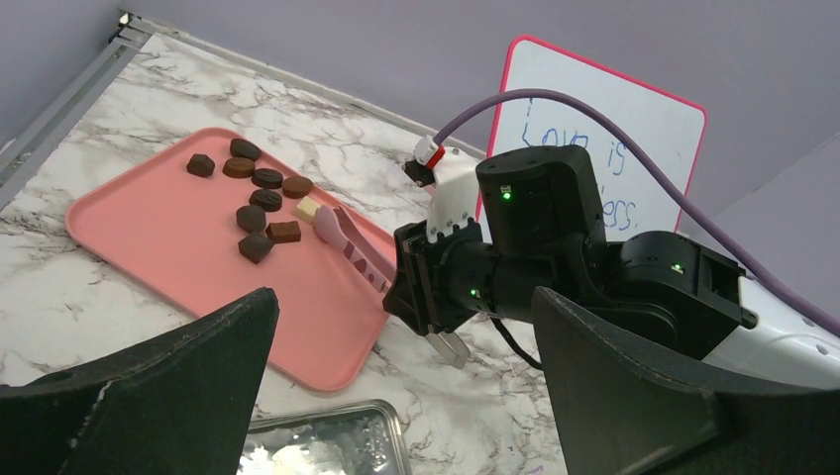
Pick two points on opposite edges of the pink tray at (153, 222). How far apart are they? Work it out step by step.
Physical size ≈ 31.0 cm
Opposite edges: (129, 170), (381, 329)
Size in pixels = √((381 - 129)² + (329 - 170)²) = 298 px
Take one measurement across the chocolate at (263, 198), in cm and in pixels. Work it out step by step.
Physical size ≈ 3.5 cm
Opposite edges: (253, 193), (281, 206)
Size in pixels = √((281 - 253)² + (206 - 193)²) = 31 px
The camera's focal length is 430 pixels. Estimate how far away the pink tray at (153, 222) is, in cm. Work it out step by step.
Distance from the camera = focal length · physical size / size in pixels = 430 · 31.0 / 298 = 44.7 cm
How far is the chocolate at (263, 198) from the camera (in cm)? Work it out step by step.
Distance from the camera = focal length · physical size / size in pixels = 430 · 3.5 / 31 = 48.5 cm
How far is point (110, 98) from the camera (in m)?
0.492
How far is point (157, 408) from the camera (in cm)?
8.1
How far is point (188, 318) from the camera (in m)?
0.388
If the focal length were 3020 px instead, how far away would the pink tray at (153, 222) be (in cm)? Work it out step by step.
Distance from the camera = focal length · physical size / size in pixels = 3020 · 31.0 / 298 = 314.2 cm
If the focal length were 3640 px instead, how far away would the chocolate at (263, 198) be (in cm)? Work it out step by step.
Distance from the camera = focal length · physical size / size in pixels = 3640 · 3.5 / 31 = 411.0 cm
